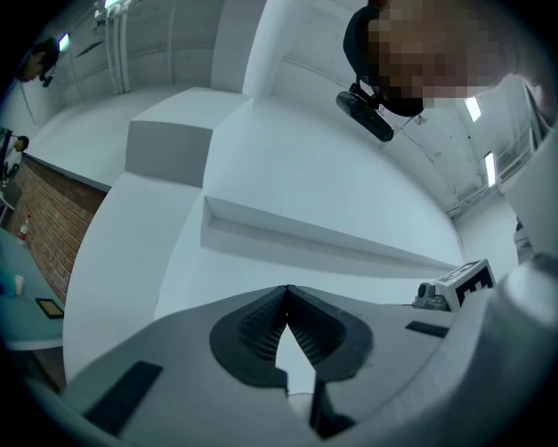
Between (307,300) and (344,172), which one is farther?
(344,172)

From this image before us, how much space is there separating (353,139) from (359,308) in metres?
1.731

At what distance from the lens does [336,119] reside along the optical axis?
1351 millimetres

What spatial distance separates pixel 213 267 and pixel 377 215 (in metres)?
0.902

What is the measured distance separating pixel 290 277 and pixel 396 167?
2.056 m

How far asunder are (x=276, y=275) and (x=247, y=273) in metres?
0.117

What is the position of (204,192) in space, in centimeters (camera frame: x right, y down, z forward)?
(-26.0, -10.6, 42.9)

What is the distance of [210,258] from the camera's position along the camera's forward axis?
0.495m

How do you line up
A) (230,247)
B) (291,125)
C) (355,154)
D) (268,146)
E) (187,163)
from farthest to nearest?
(355,154) > (291,125) > (268,146) > (230,247) > (187,163)

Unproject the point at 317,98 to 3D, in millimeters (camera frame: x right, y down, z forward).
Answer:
(433, -1455, 1182)

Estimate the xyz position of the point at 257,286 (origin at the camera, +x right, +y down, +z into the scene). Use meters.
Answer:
(-0.085, 0.248, 0.503)

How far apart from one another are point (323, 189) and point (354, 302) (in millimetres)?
627

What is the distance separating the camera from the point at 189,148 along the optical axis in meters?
0.359

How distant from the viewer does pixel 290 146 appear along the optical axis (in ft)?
2.385

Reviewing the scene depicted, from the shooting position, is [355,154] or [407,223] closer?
[407,223]

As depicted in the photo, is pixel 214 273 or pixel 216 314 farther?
pixel 214 273

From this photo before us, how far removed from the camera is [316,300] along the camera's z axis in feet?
0.260

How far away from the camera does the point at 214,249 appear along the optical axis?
51.6 cm

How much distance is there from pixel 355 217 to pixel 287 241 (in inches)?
14.27

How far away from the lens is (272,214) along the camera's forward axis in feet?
1.599

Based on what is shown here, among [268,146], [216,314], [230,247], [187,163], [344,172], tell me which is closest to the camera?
[216,314]

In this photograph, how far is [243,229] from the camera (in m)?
0.588

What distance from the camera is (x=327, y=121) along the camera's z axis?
1.254 m
